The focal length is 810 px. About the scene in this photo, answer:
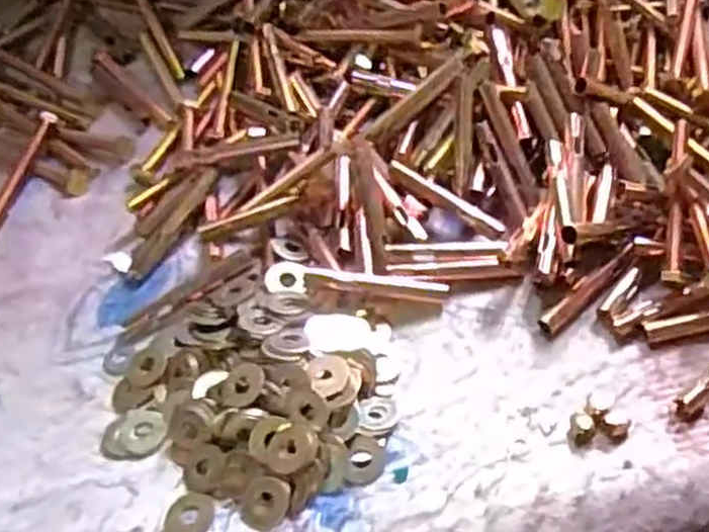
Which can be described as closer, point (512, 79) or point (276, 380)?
point (276, 380)

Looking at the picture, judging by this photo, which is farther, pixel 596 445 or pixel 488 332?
pixel 488 332

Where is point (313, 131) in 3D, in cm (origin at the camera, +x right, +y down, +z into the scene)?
(-2.4, -8.8, 55.1)

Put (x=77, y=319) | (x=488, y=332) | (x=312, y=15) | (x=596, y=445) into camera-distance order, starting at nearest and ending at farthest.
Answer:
(x=596, y=445) → (x=488, y=332) → (x=77, y=319) → (x=312, y=15)

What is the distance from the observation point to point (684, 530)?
0.366 m

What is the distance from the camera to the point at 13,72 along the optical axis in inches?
26.09

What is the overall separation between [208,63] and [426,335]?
308mm

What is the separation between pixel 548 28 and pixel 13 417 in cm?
40.4

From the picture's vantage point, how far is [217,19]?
67.0cm

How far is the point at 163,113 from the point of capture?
2.065 ft

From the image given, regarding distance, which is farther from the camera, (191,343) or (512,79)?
(512,79)

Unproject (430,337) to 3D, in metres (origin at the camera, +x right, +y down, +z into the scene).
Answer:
(0.045, 0.042, 0.467)

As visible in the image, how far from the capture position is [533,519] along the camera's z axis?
38.0cm

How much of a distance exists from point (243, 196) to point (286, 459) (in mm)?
201

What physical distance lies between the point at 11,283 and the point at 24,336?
0.042 metres

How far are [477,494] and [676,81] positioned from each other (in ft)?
1.006

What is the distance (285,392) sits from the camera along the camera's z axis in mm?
431

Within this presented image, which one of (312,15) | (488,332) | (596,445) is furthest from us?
(312,15)

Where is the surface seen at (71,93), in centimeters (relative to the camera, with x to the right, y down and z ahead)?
(-20.6, -12.7, 65.4)

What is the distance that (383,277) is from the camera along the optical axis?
19.12 inches

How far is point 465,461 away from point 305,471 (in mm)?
81

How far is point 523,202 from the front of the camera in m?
0.506

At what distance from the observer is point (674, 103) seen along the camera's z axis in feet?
1.660
